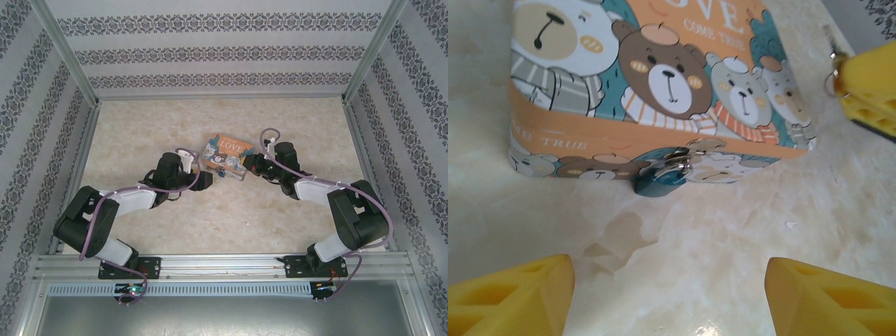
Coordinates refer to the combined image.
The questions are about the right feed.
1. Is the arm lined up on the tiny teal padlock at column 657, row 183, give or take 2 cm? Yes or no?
Yes.
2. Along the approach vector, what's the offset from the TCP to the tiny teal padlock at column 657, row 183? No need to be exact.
About 7 cm.
